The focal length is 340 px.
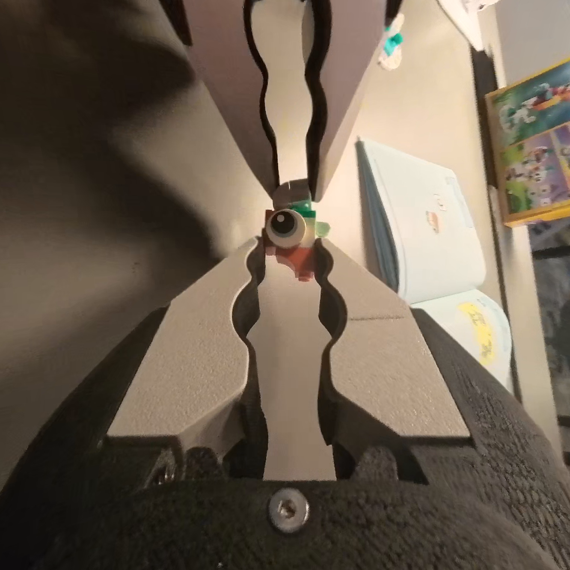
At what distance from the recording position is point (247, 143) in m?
0.130

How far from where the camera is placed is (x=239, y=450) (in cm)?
14.8

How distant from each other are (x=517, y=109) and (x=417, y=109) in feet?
0.773

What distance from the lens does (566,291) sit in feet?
14.542

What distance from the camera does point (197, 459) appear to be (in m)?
0.061

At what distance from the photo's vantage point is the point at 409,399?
7.1cm

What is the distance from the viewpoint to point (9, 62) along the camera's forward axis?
11.0 centimetres

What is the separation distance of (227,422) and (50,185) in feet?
0.325

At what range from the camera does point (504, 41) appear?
10.342ft

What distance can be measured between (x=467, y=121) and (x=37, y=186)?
1.545 ft

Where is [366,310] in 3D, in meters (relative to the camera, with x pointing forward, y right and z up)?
(0.094, 0.022, -0.007)

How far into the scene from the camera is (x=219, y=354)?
0.269ft

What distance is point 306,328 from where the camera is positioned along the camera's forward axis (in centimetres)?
18.5

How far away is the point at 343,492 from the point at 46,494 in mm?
48

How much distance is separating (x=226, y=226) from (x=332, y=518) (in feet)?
0.421

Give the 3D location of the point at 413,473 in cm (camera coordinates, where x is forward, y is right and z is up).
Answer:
(6.2, 2.3, -3.4)

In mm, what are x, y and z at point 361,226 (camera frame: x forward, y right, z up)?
(232, 53, 40)

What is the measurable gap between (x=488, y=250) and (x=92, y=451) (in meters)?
0.445
